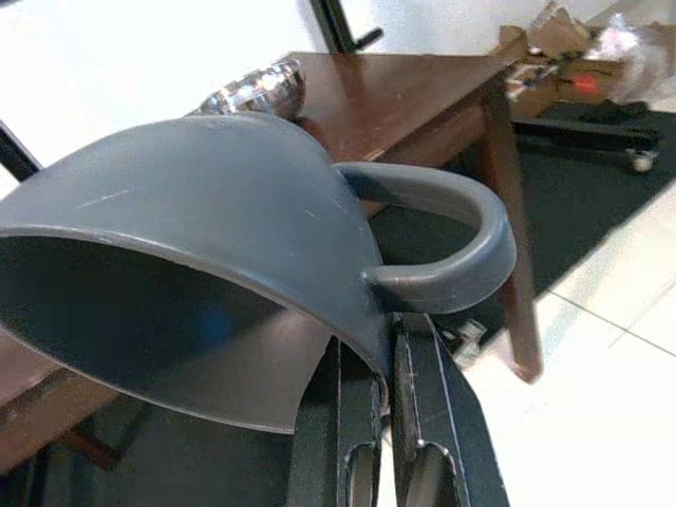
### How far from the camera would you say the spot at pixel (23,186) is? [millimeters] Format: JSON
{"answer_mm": 83}

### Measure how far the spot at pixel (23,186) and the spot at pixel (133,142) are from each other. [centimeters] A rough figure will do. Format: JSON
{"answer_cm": 2}

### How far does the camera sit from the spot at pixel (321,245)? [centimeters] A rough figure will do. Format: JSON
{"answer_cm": 8}

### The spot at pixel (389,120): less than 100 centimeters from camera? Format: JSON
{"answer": true}

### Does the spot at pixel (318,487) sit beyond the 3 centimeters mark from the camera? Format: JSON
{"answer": true}

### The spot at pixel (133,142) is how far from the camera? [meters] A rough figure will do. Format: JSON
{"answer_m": 0.08}

